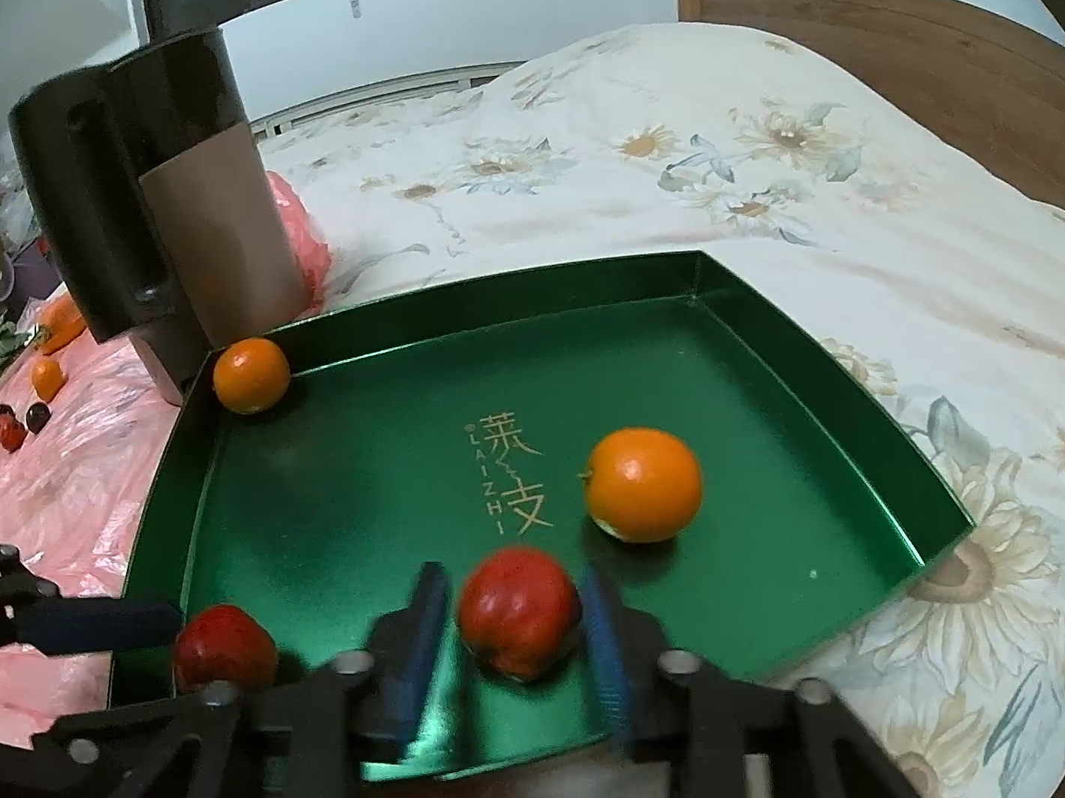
What's the red fruit at x=517, y=609's width, in meters? A rough figure will do. Just the number.
0.03
Which has the larger distance to the camera, the red fruit at x=517, y=609 or the green tray?
green tray
Estimate the distance that separates the red fruit at x=517, y=609 and the green tray at x=304, y=514. Give it in meters. A rough figure will do. Just the number.
0.11
